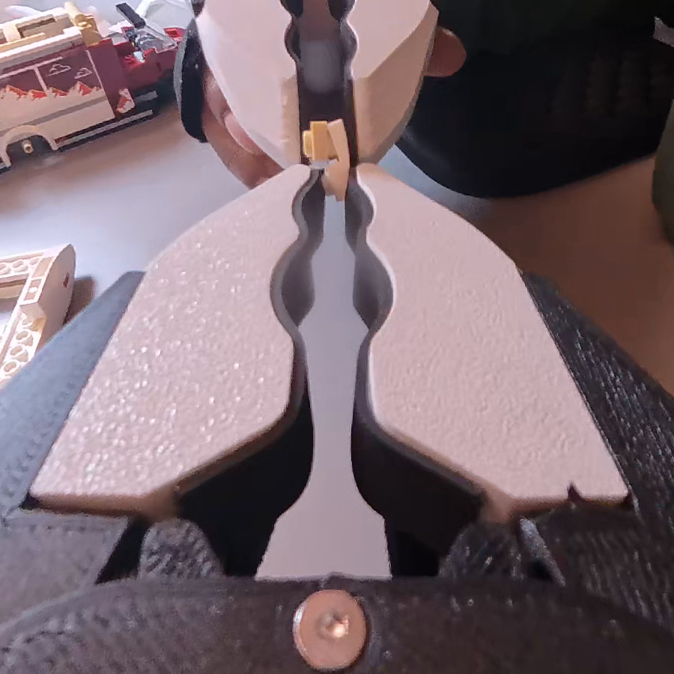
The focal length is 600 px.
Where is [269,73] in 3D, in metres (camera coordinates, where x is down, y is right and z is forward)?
(-0.065, -0.017, 0.137)

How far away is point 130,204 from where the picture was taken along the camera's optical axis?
0.33m

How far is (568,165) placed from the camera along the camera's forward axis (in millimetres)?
287

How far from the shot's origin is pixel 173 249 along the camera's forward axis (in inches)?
3.91

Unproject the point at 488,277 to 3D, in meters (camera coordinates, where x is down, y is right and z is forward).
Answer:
(-0.010, 0.024, 0.095)

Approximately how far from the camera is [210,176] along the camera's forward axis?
335 mm

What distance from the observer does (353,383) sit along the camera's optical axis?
23.4cm

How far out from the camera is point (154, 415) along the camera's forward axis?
0.248ft

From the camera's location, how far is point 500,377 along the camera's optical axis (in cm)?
8.1

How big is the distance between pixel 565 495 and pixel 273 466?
3.2 centimetres

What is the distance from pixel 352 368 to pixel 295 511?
5.7cm

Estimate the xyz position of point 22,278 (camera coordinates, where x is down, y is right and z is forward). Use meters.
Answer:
(-0.030, -0.145, 0.276)

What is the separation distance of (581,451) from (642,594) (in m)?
0.01

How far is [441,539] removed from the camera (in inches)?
3.05

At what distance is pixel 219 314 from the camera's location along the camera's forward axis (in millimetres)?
88
